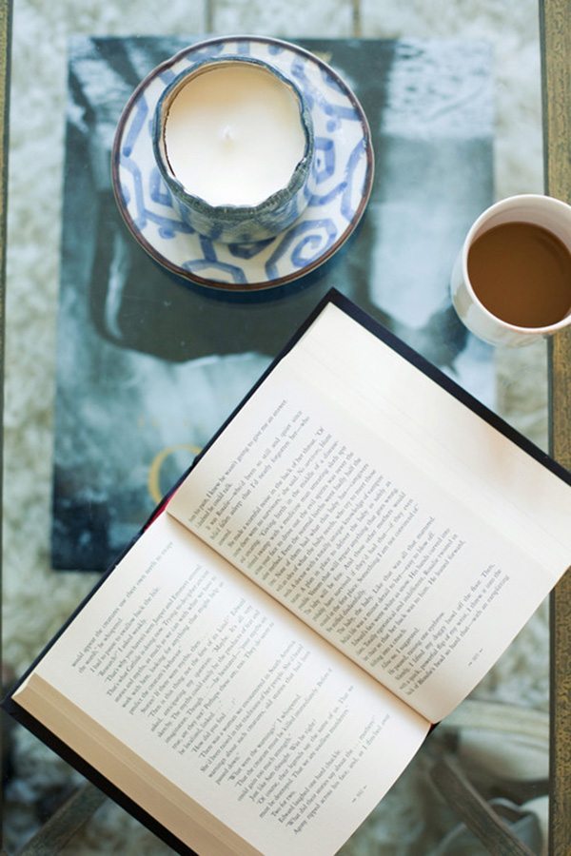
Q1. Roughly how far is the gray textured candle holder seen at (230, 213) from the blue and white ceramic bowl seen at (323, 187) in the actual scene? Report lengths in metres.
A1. My estimate is 0.078 m.

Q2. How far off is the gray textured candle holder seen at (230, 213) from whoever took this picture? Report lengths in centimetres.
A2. It's 68.5 cm away.

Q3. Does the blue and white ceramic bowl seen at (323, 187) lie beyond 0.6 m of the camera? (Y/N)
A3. Y

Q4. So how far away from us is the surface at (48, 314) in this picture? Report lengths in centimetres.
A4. The surface at (48, 314) sits about 78.3 cm away.

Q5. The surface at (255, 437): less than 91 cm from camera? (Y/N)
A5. Y

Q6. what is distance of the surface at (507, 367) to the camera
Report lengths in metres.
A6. I'd say 0.778 m.

